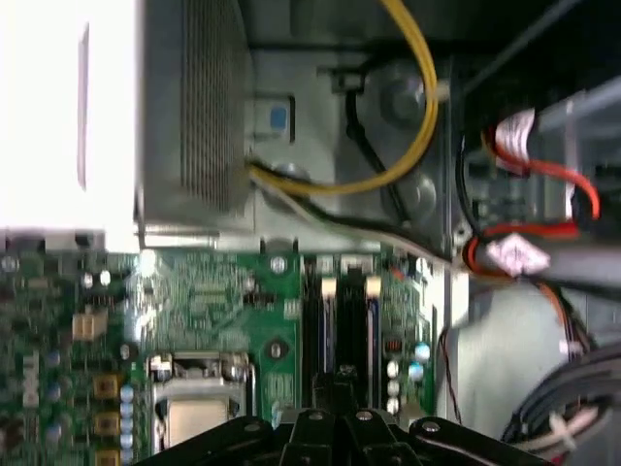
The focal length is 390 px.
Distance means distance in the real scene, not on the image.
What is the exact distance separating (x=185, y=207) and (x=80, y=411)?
0.568 feet

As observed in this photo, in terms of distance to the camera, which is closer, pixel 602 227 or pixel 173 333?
pixel 602 227

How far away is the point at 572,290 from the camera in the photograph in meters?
0.138

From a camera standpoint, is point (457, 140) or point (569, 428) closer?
point (569, 428)

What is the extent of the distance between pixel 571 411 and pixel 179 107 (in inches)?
6.76

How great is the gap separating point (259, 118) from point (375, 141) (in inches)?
2.48

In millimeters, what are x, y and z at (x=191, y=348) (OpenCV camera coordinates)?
(-59, 55, 193)

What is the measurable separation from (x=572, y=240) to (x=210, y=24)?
0.419 ft

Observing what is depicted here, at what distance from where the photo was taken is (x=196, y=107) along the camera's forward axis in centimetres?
8.3

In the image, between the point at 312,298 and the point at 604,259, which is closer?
the point at 604,259

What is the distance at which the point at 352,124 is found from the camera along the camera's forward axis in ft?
0.675

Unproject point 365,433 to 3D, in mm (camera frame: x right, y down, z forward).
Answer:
(15, 53, 103)

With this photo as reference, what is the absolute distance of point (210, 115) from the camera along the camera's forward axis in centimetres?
9.7

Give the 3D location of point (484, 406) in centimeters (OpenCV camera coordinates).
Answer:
(9.9, 9.5, 21.4)

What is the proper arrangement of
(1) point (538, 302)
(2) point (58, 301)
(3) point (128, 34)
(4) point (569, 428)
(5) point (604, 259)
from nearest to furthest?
1. (3) point (128, 34)
2. (5) point (604, 259)
3. (4) point (569, 428)
4. (2) point (58, 301)
5. (1) point (538, 302)

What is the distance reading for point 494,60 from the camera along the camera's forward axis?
0.170 metres

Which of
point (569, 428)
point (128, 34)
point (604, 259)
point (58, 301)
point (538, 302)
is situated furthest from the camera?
point (538, 302)

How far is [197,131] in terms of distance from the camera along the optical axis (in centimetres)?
8.4

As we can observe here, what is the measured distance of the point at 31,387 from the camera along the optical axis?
0.189 meters

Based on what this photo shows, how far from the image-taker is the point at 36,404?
189mm

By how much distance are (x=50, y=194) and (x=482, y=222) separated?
0.198 meters

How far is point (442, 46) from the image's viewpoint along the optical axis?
197mm

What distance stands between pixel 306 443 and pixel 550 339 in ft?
0.609
